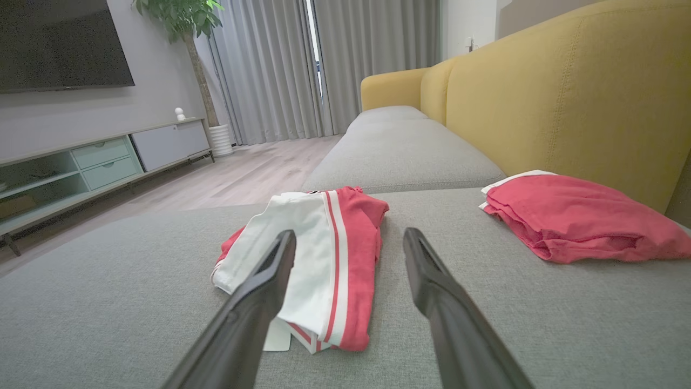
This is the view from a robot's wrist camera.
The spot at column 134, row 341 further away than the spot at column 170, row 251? Nope
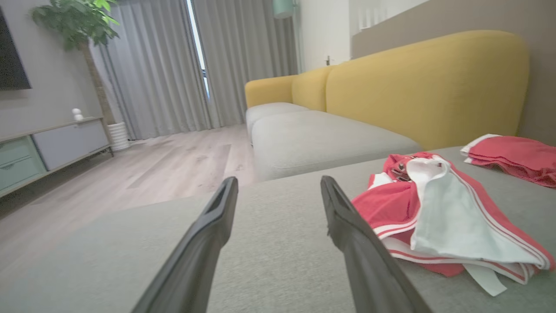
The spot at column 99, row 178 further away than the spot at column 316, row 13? Nope
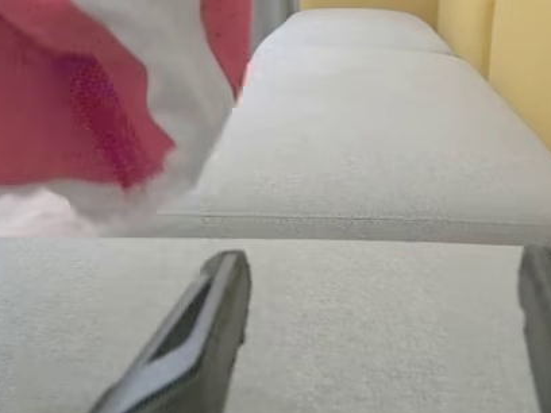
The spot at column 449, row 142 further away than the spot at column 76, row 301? Yep
